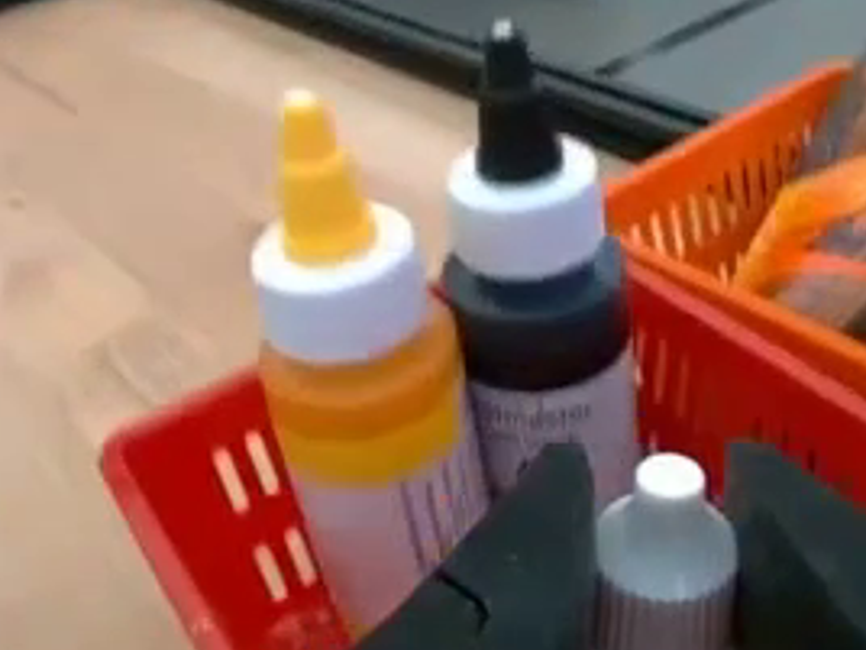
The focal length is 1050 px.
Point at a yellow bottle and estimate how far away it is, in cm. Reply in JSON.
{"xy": [360, 363], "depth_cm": 16.5}
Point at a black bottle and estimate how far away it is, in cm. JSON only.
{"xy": [531, 270], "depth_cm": 17.8}
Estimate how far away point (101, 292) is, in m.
0.347
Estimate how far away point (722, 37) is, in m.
2.619
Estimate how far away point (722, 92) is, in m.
2.363
